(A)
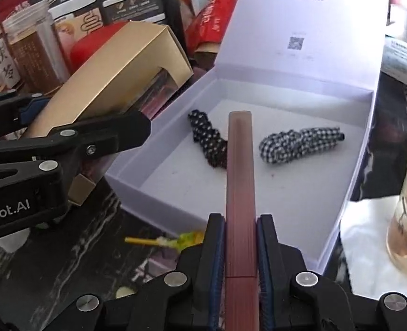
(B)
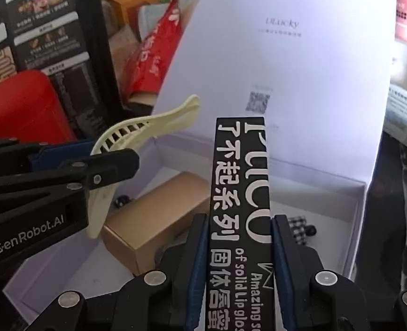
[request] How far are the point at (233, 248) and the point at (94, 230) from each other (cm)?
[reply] roughly 10.7 cm
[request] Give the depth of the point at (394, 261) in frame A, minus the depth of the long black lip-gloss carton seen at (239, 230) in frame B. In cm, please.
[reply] 8.0 cm
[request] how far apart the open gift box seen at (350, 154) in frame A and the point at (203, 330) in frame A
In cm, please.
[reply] roughly 28.2 cm
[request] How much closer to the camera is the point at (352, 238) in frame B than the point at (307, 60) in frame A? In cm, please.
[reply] 13.2 cm
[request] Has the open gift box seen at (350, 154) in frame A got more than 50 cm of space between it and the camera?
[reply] nope
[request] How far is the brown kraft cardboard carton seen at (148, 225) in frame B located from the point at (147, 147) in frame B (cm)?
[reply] roughly 11.0 cm
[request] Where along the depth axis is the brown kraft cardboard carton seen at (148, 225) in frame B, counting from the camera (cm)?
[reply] roughly 21.1 cm
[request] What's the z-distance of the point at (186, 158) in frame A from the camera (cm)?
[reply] roughly 34.9 cm
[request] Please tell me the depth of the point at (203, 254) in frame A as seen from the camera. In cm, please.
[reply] roughly 9.2 cm
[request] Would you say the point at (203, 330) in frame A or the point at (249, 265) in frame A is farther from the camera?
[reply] the point at (249, 265) in frame A
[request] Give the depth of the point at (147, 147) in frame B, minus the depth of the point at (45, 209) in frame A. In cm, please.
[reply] 21.1 cm
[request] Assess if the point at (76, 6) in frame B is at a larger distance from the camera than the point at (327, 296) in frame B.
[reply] yep
